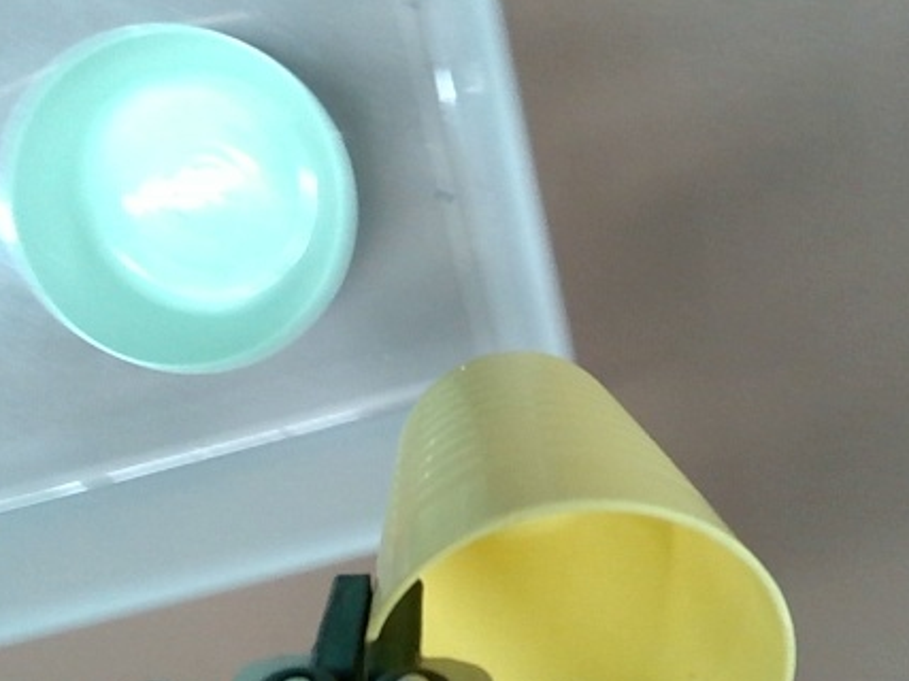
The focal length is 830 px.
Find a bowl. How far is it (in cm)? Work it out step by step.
Position in the image: (179, 196)
Endpoints: (64, 65), (295, 337)
Size in the image = sqrt((295 - 64)**2 + (337 - 65)**2) = 357 px
Actual size ~ 13.4 cm
Depth = focal length * actual size / size in the image = 830 * 13.4 / 357 = 31.2 cm
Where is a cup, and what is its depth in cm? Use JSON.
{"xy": [577, 552], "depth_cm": 21.5}
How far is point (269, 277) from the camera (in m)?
0.341
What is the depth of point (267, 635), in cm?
38.9
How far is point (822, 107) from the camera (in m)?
0.339
